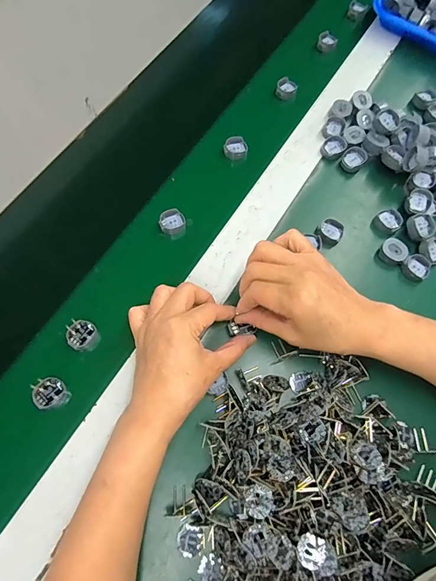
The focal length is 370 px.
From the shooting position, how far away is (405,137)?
0.439 metres

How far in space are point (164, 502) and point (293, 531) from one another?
113mm

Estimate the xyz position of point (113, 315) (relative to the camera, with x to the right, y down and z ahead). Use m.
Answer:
(-0.115, 0.027, 0.410)

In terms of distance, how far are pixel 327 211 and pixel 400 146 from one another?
0.386 feet

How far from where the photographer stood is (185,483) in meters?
0.335

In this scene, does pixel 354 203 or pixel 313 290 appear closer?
pixel 313 290

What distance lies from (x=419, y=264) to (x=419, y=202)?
0.072 m

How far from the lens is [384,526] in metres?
0.316

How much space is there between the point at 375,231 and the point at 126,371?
0.320 meters

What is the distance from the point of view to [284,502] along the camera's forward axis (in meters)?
0.313

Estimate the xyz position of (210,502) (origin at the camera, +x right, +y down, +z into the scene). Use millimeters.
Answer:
(-7, 184, 322)

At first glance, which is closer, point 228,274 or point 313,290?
point 313,290

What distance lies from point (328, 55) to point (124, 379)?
0.522 meters

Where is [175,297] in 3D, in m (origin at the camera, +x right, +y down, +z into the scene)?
(-0.040, 0.006, 0.347)

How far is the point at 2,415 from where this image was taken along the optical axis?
0.355 m

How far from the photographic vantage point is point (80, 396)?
14.91 inches

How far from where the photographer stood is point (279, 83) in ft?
1.661

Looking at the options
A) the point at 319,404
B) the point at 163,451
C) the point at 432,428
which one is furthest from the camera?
the point at 432,428

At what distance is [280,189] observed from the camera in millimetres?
440

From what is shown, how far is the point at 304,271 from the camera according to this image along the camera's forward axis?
0.315 m

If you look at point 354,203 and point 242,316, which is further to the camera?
point 354,203

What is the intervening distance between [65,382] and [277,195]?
0.311 m

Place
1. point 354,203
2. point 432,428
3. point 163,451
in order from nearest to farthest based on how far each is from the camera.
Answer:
1. point 163,451
2. point 432,428
3. point 354,203
